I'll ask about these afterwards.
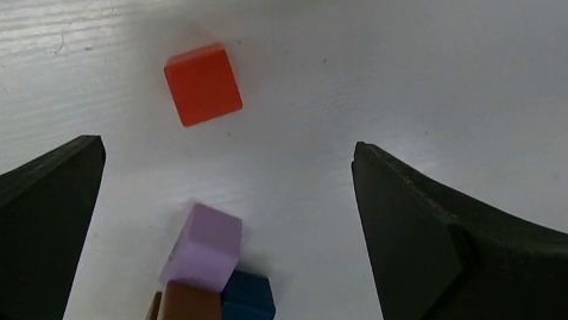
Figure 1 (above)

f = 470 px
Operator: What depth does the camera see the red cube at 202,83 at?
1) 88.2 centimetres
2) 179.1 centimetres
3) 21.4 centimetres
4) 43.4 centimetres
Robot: 3)
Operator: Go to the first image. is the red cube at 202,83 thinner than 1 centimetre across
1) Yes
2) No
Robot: 2)
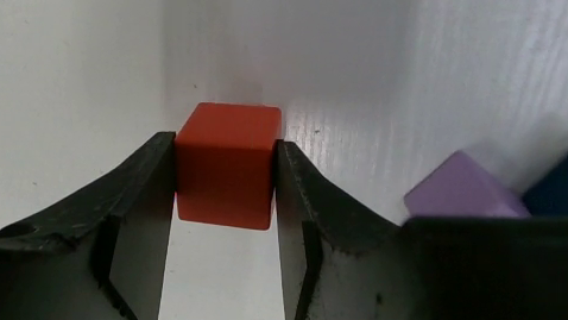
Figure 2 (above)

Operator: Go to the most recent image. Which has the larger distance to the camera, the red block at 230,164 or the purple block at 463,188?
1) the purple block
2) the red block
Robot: 1)
